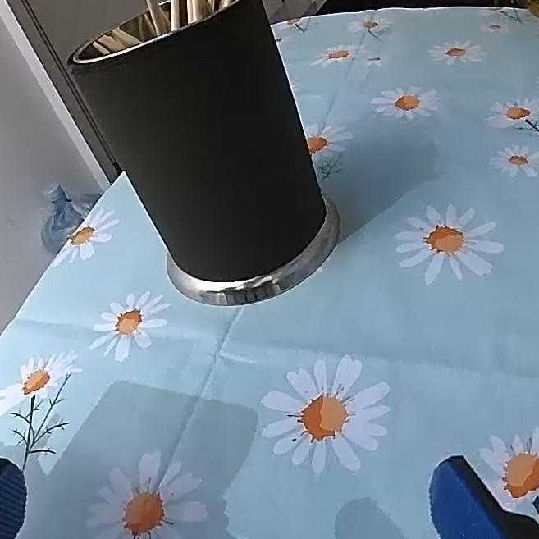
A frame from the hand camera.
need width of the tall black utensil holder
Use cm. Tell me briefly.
About 9.9 cm across.
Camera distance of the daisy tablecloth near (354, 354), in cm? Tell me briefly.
Around 25.4 cm.
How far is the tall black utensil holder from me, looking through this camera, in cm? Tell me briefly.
Roughly 23.8 cm from the viewpoint.
